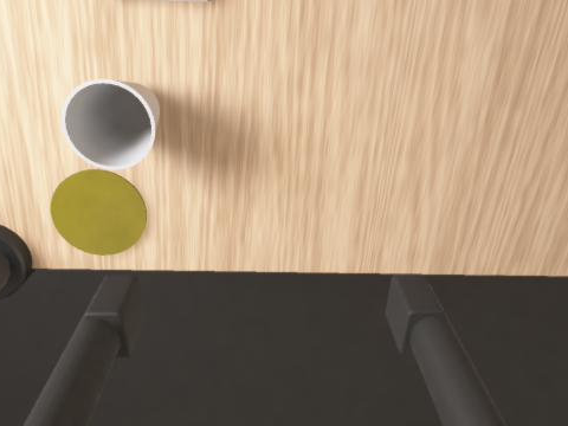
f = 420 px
Of the two, the point at 490,315 and the cup at 110,122, which is closest to the camera?
The cup at 110,122.
How far apart, point to point, are the cup at 110,122 and the coaster at 98,212? Round it. Say it as you would aloud.
Ten centimetres.
In terms of depth, which comes first from the camera: the point at 321,126 or the point at 367,356?
The point at 321,126.
